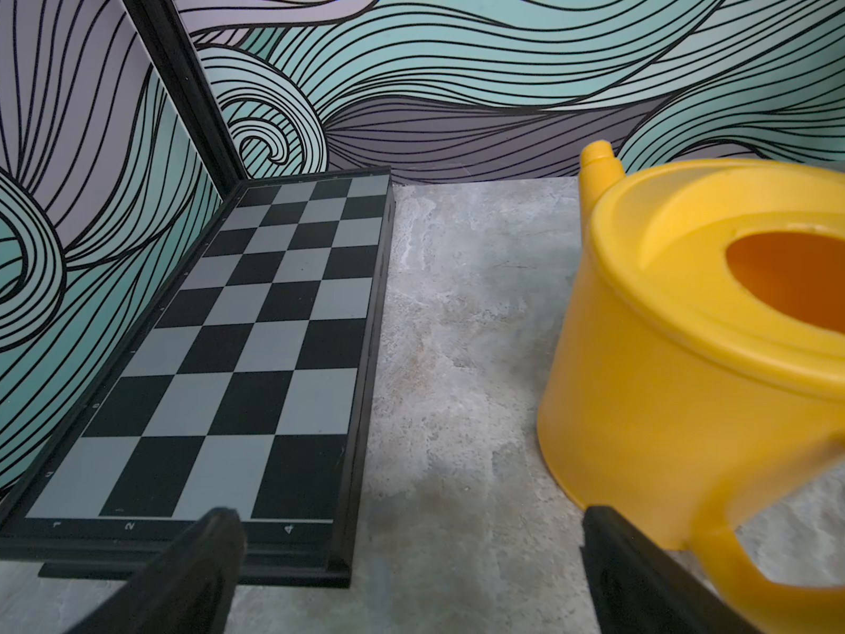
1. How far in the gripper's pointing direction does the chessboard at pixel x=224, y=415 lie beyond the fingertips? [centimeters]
Something like 8.0 cm.
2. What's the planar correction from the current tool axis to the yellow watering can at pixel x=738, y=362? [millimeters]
It's 74 mm right and 44 mm up.
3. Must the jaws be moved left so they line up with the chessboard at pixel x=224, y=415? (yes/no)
Yes
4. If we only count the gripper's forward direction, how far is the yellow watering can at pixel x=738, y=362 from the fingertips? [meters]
0.006 m along the approach axis.
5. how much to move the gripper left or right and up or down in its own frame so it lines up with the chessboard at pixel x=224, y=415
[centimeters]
Go 9.5 cm left and 3.3 cm down.
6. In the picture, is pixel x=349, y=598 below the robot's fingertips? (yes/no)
Yes.
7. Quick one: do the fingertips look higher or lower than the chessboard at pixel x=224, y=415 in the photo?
In the photo, the fingertips appear lower than the chessboard at pixel x=224, y=415.
